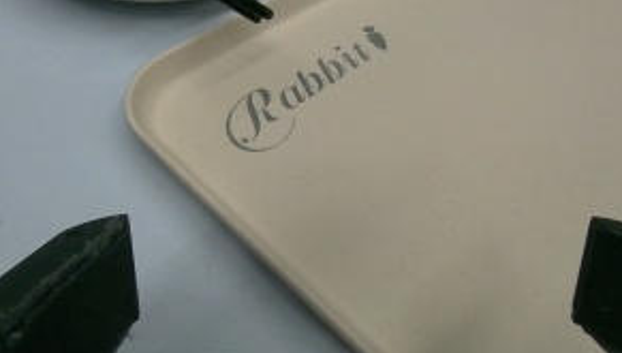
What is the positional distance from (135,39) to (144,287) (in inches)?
5.51

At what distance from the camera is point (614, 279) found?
81 millimetres

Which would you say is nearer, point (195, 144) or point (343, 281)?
point (343, 281)

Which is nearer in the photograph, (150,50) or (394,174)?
(394,174)

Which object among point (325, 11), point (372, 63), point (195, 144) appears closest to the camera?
point (195, 144)

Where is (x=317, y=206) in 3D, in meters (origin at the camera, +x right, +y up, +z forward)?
(0.002, -0.012, 0.180)

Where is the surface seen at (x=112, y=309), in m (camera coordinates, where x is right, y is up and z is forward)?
(-0.034, -0.023, 0.078)

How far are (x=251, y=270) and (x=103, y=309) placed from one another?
90 millimetres

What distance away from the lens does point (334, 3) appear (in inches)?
10.31

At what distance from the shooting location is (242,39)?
23.7 centimetres

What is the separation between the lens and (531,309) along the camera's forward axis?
0.15 metres

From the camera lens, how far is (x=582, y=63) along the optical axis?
0.23 m

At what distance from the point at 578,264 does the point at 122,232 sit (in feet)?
0.51

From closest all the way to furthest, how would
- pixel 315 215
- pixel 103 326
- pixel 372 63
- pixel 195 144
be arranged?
pixel 103 326 → pixel 315 215 → pixel 195 144 → pixel 372 63

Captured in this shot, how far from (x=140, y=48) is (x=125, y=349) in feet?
0.50

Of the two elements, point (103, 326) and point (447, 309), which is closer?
point (103, 326)

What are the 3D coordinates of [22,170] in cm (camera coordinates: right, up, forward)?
(-11.9, 0.3, 19.2)

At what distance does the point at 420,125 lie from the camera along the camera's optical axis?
0.678 ft

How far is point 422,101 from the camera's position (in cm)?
21.6

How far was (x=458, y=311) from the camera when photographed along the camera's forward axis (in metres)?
0.15

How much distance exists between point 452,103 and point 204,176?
11.6 centimetres

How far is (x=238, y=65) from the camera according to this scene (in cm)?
23.0
